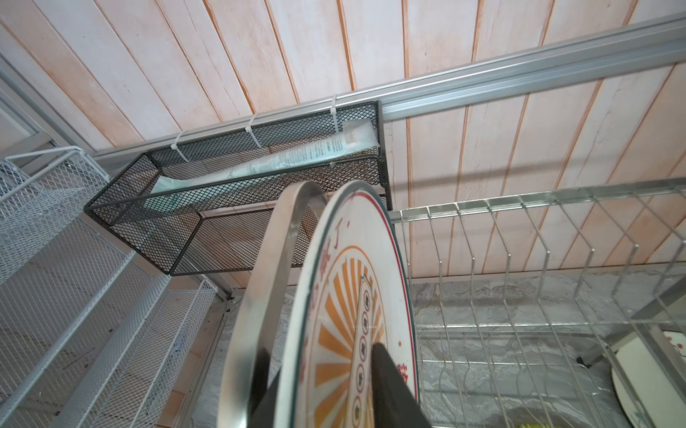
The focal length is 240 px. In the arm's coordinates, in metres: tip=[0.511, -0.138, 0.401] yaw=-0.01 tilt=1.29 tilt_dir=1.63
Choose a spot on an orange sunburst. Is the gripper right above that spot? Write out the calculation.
Orange sunburst: at (356, 296)
Spot straight below the gripper: (333, 359)
Offset right in the image: about 0.011 m
Offset up in the image: about 0.026 m
Image right, in the arm's axes = (cos(yaw), sin(yaw)) = (cos(-0.01), sin(-0.01)) = (1.000, -0.010)
Image up, in the arm's axes = (-sin(yaw), cos(yaw)) = (0.010, 1.000)
Move = offset right * image right + offset up * image up = 0.011 * (1.000, -0.010) + 0.026 * (0.010, 1.000) = (0.011, 0.026) m
Goal = tip + move = (0.511, -0.138) + (0.011, 0.026) = (0.522, -0.112) m
Length of the move = sqrt(0.011^2 + 0.026^2) = 0.028 m
Lined up (within 0.02 m)? 0.028 >= 0.02, so no
